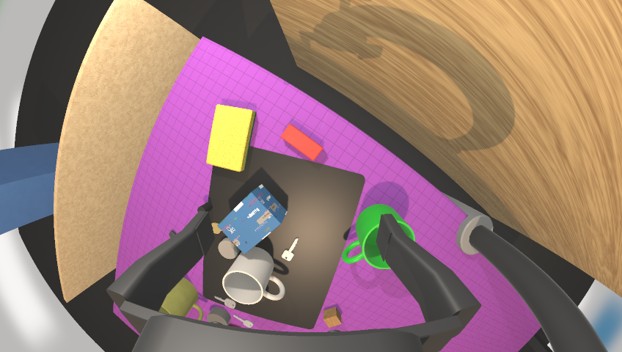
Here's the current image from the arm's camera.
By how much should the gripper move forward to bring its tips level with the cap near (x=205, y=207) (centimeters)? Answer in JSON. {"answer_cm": 22}
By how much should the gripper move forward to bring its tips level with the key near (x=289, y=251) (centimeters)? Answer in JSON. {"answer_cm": 21}
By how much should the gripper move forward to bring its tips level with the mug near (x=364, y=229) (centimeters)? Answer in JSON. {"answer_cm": 17}
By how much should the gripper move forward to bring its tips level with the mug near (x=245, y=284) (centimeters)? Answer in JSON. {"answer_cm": 17}
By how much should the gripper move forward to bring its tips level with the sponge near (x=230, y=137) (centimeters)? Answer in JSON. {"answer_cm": 25}
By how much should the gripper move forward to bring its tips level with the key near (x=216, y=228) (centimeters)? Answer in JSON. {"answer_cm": 23}
